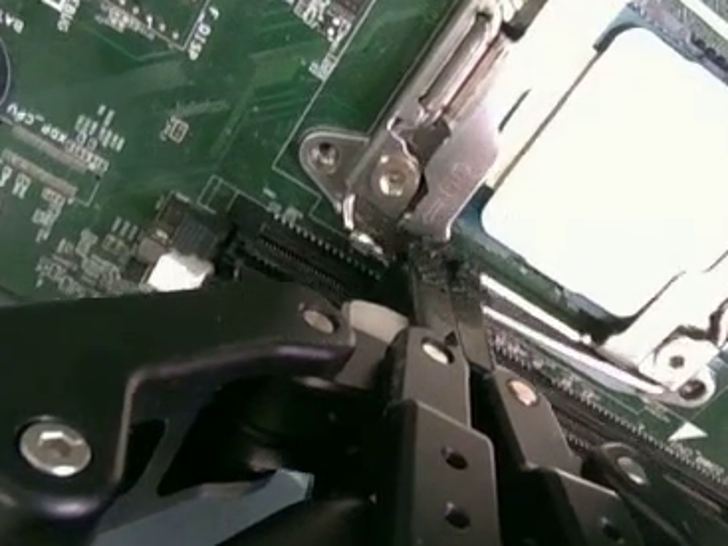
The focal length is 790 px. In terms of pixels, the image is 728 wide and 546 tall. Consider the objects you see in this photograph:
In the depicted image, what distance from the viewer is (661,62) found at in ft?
0.429

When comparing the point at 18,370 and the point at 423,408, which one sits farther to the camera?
the point at 423,408

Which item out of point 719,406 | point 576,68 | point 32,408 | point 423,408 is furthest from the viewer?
point 719,406

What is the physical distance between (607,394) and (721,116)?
0.065 meters

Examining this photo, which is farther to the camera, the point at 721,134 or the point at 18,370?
the point at 721,134

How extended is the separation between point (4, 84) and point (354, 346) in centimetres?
8.4

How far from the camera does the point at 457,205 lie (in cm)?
14.5

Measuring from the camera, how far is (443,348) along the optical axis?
0.404 ft

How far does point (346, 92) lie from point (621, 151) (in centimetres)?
4.9

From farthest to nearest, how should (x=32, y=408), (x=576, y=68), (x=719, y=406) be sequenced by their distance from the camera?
(x=719, y=406) > (x=576, y=68) > (x=32, y=408)

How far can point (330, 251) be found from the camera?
15.8 centimetres

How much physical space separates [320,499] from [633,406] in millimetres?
107

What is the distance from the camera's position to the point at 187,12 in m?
0.139

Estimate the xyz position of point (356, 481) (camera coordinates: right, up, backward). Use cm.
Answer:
(-0.1, -2.7, -9.9)

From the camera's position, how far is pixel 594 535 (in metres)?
0.088

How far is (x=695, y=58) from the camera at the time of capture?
133 millimetres

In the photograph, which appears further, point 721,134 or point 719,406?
point 719,406

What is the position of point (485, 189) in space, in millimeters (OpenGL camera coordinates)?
(22, 15, -146)

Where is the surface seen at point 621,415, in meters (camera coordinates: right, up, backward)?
(0.058, -0.032, -0.173)

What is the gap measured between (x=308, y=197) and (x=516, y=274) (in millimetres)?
44

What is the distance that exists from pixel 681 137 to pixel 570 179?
0.020 m

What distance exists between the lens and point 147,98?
14.6cm

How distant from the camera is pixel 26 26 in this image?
142mm
